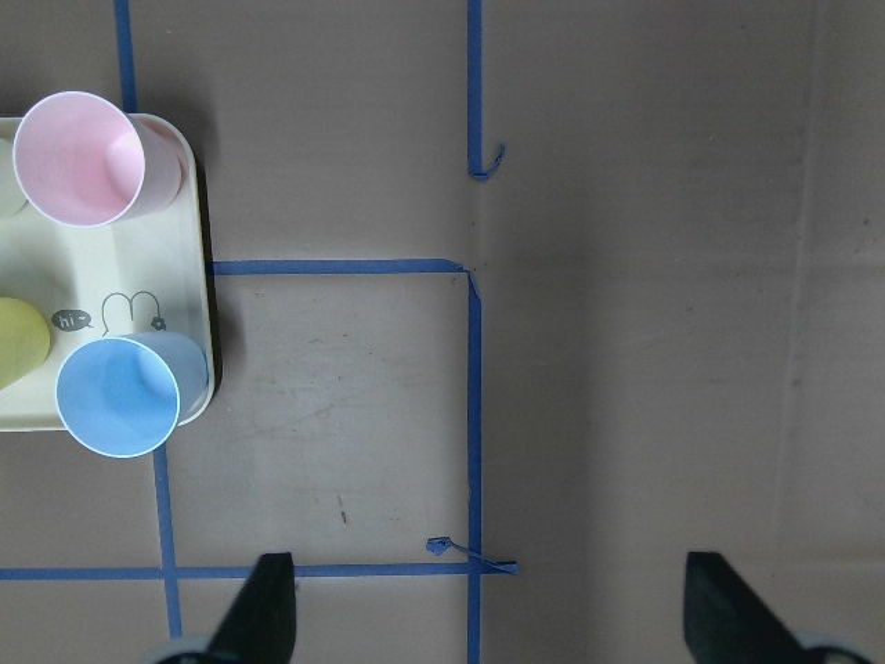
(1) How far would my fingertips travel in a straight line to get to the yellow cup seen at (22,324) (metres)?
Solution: 0.417 meters.
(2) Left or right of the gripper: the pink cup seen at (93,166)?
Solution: Left.
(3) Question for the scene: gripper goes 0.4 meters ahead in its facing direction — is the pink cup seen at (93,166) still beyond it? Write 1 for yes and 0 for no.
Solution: 0
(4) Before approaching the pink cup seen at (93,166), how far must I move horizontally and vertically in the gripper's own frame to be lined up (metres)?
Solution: Left by 0.256 meters, up by 0.140 meters.
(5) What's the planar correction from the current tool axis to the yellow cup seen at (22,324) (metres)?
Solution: Left by 0.306 meters, up by 0.033 meters.
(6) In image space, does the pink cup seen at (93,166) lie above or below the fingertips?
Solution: Above.
